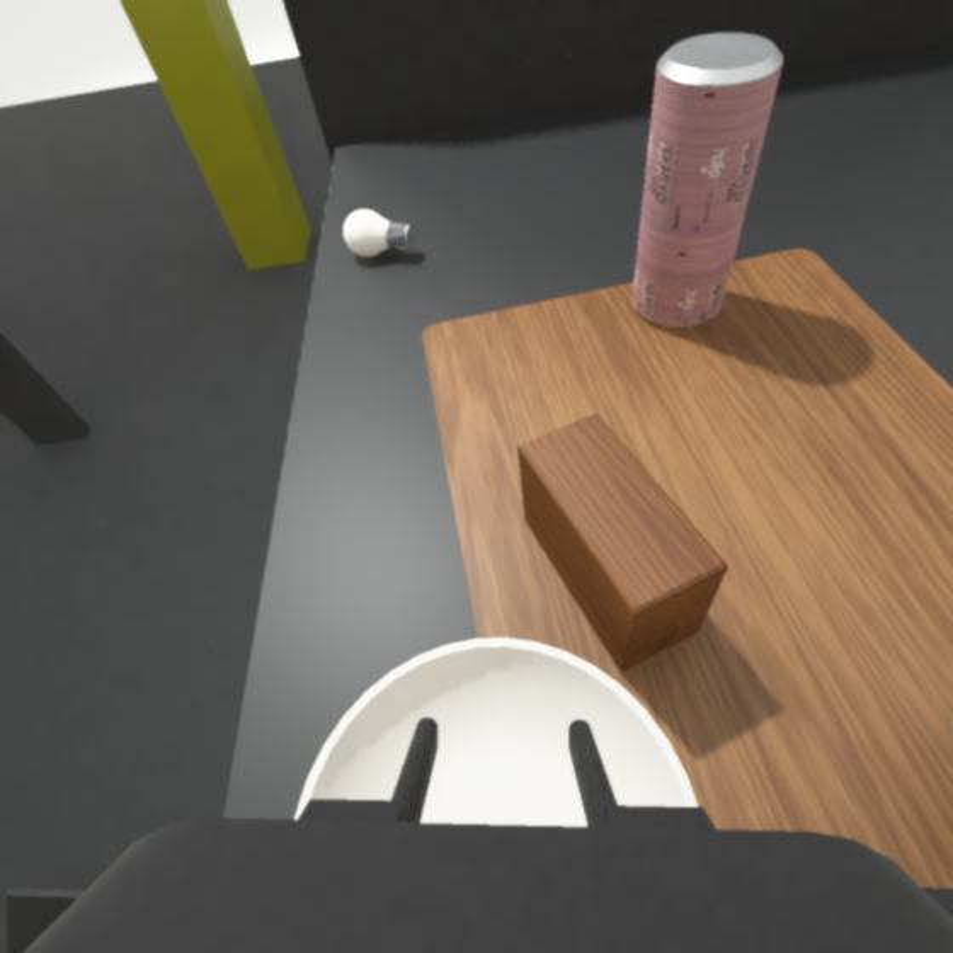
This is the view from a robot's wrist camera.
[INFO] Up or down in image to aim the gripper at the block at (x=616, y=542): Up
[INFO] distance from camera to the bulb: 419 millimeters
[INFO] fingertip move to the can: Right: 93 millimeters; up: 205 millimeters; forward: 141 millimeters
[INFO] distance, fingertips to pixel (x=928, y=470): 250 millimeters
